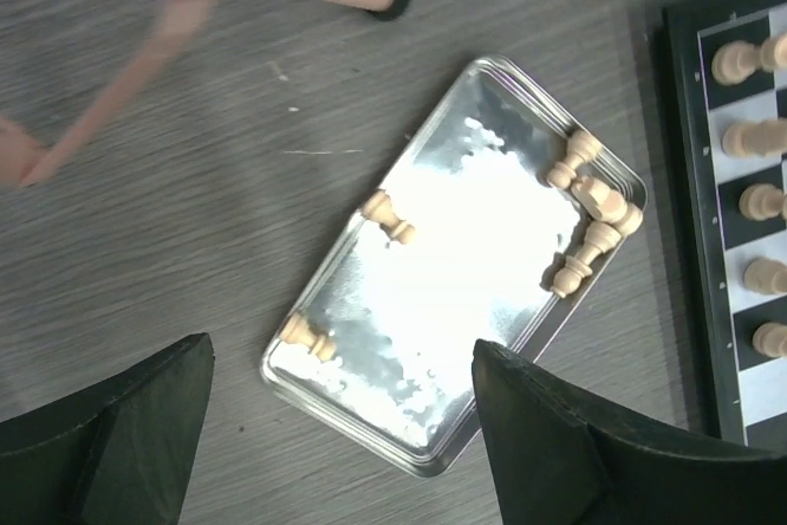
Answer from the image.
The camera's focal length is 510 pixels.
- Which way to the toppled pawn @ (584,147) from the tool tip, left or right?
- right
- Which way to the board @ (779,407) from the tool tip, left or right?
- right
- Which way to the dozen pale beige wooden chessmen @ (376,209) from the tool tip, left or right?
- right
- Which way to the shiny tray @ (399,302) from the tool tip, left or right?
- right
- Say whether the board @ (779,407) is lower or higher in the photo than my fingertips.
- lower
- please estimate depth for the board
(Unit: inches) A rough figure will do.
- 11 in
